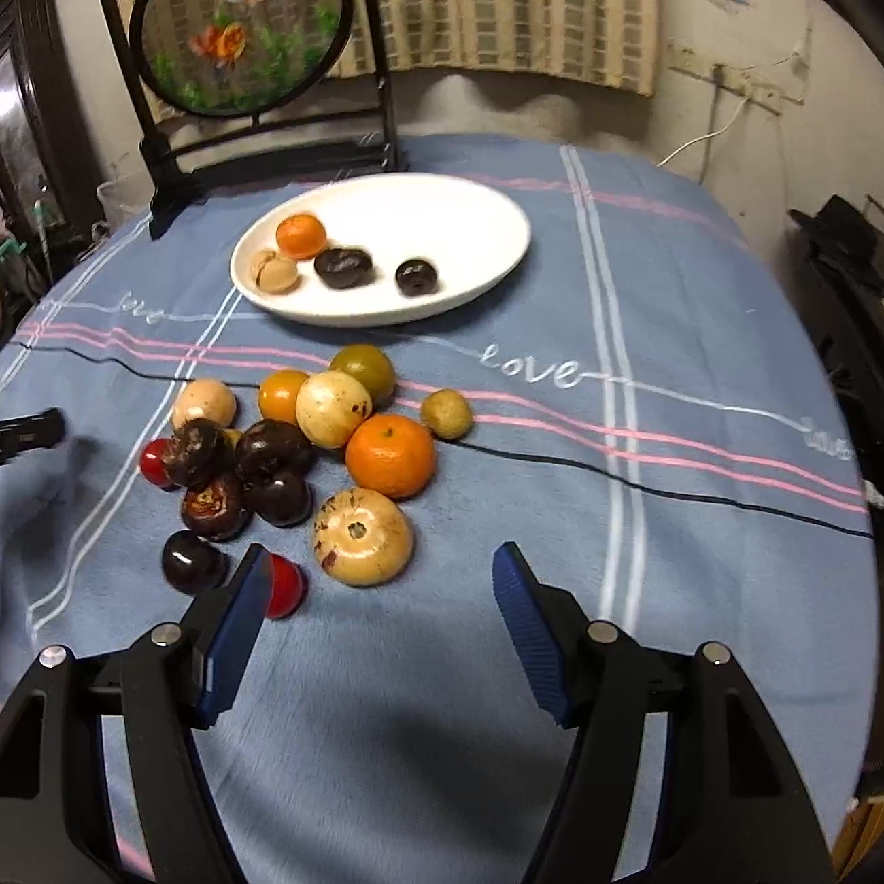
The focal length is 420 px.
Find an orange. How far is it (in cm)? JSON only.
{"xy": [389, 452], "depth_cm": 20.0}
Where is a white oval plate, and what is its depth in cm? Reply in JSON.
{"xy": [460, 225], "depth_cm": 35.0}
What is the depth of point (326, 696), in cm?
16.1
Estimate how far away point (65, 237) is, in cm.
115.0
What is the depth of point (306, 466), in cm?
22.6
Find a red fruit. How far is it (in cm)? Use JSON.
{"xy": [287, 593], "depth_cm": 17.7}
